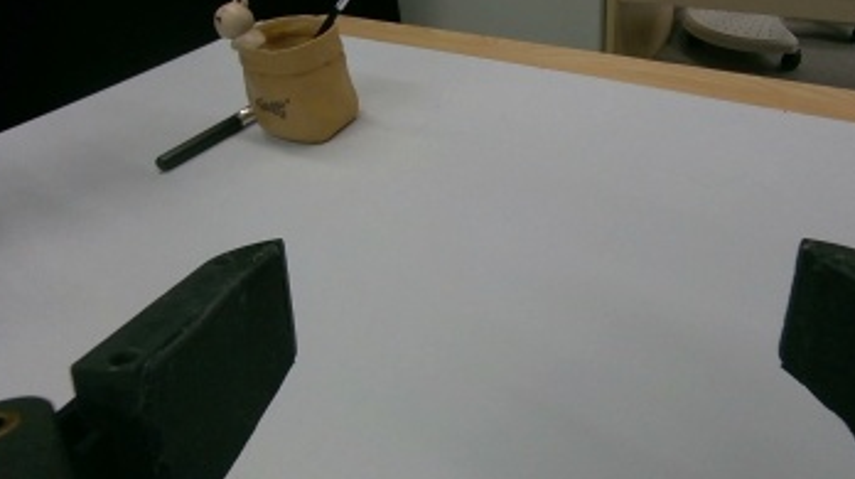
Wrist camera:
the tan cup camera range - 39.1 centimeters
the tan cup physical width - 7.4 centimeters
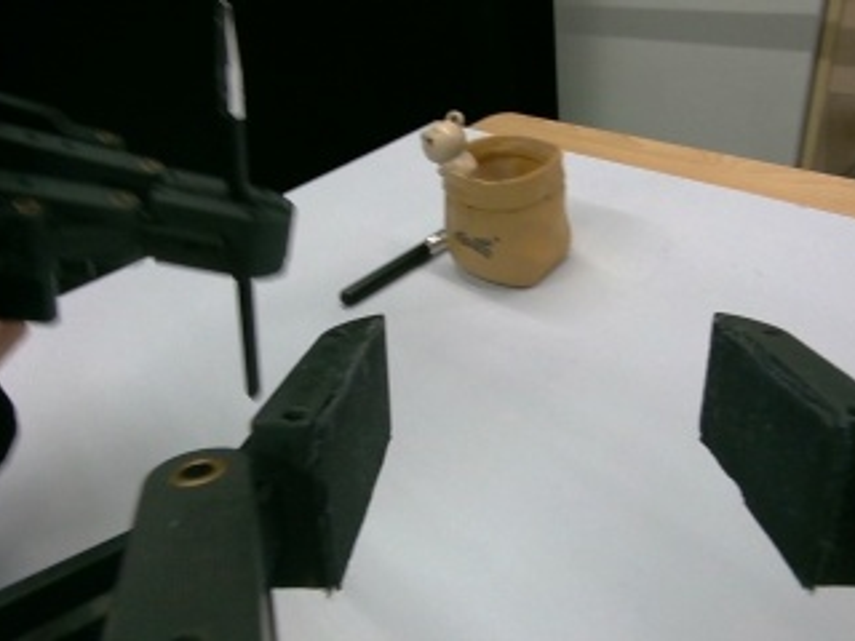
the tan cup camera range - 34.0 centimeters
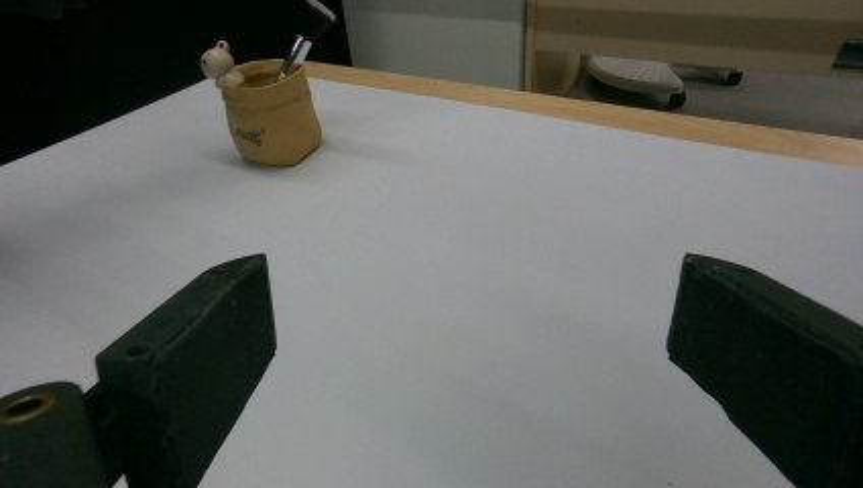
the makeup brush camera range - 37.5 centimeters
